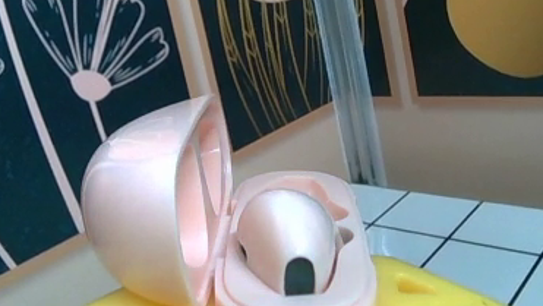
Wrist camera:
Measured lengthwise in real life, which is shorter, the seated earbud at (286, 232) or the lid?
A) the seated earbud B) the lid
A
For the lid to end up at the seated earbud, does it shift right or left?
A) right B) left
A
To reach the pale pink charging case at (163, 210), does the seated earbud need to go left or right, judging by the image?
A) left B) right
A
